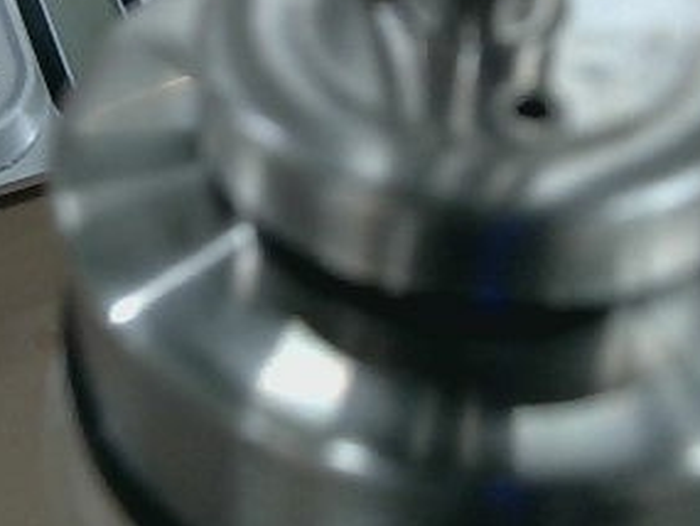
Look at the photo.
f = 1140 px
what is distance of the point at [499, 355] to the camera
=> 0.158 metres, roughly.
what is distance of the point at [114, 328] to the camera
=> 0.161 metres, roughly.
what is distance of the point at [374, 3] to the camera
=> 0.163 metres, roughly.
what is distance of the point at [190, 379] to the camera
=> 0.156 metres, roughly.
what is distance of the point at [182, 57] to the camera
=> 0.192 metres, roughly.
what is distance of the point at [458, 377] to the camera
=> 0.156 metres, roughly.
